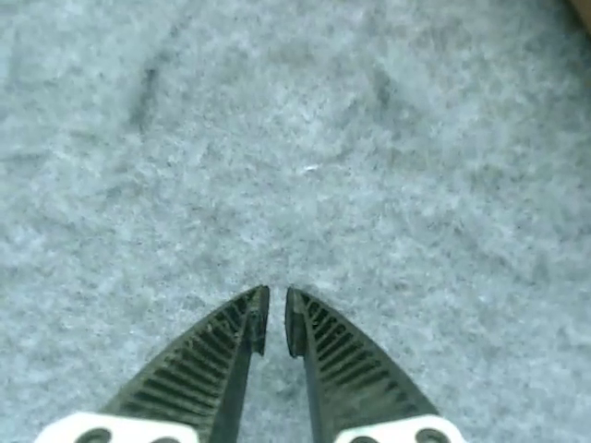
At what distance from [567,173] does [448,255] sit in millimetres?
46

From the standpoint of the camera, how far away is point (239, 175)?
0.14 meters

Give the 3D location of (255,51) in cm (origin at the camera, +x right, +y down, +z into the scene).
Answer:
(-1.8, -6.2, 15.1)

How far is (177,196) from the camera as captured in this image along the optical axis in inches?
5.73

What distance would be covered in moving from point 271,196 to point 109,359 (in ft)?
0.25

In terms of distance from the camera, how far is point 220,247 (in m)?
0.14

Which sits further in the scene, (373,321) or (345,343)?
(373,321)

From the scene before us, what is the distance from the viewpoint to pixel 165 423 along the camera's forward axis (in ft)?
0.25

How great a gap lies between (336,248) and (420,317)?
34mm

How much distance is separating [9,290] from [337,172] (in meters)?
0.12

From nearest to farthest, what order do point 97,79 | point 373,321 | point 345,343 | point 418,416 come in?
point 418,416 < point 345,343 < point 373,321 < point 97,79

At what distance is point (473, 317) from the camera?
0.13 meters

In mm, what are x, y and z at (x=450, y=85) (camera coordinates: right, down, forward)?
(49, -46, 141)

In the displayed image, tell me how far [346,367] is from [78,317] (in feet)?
0.33

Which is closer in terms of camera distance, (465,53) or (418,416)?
(418,416)

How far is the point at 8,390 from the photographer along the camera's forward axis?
14.2 centimetres

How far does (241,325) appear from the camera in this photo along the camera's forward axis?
10.9 centimetres

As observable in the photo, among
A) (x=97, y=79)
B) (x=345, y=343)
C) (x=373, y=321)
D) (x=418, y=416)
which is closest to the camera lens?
(x=418, y=416)

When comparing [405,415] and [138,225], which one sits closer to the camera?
[405,415]

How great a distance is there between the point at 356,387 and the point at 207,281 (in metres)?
0.07

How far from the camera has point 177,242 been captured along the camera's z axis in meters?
0.14

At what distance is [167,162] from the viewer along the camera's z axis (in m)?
0.15

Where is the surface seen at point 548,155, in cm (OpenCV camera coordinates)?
(7.8, -2.2, 13.5)
